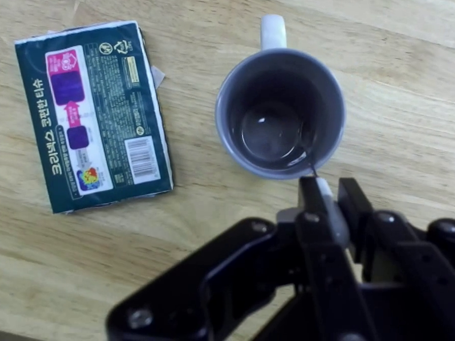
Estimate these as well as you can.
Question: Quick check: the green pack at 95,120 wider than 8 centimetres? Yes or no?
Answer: yes

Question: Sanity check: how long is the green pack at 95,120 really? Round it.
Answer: I'd put the green pack at 95,120 at 16 centimetres.

